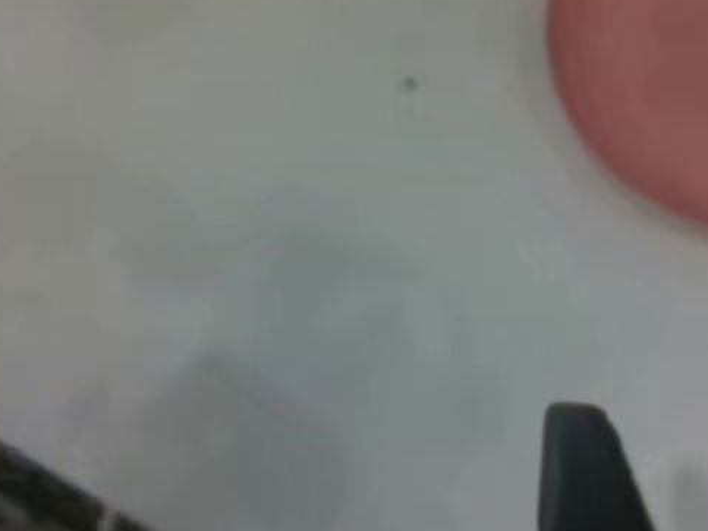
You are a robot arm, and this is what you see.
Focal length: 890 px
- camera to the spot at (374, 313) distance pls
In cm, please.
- Around 41.2 cm.
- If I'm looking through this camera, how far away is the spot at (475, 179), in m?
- The spot at (475, 179) sits about 0.411 m away.
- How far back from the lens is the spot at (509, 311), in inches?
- Roughly 15.4 in.
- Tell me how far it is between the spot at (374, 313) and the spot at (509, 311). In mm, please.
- Roughly 62 mm in a straight line.
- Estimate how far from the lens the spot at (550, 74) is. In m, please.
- I'd say 0.410 m.
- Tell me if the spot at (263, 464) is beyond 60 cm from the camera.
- No.
